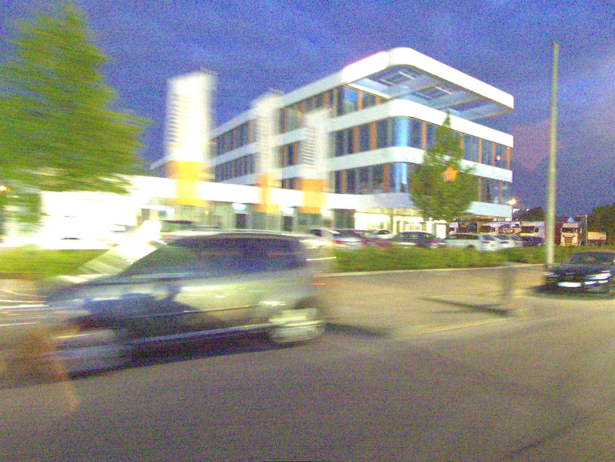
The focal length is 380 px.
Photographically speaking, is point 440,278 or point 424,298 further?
point 440,278

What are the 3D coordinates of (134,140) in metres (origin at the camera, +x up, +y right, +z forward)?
(2.97, -5.93, 12.90)

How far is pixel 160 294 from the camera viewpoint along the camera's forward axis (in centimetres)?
451

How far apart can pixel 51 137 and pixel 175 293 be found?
9343 millimetres

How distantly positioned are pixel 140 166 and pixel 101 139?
1.75 meters

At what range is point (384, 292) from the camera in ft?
35.6

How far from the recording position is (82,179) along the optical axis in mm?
11387

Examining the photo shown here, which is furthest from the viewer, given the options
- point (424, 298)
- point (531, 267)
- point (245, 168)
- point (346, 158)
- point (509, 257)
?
point (245, 168)

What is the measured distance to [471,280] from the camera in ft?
47.3

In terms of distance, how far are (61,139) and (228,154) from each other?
3975 cm

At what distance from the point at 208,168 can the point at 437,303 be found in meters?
7.60

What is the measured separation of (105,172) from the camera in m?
14.3

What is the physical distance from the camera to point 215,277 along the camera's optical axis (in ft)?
15.9

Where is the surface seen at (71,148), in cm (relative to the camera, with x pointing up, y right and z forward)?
(237, -708, 1127)

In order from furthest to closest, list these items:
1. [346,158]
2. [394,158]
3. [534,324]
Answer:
[346,158], [394,158], [534,324]

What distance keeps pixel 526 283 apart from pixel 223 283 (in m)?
13.1

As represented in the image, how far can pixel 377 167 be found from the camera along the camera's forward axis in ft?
103

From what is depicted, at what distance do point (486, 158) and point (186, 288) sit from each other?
3833cm

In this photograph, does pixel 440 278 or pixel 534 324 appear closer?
pixel 534 324

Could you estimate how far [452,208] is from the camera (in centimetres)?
2366

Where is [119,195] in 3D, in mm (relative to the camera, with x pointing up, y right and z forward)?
(1097, -6009, 12006)

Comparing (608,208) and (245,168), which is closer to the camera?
(245,168)

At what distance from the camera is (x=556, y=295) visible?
1239 centimetres
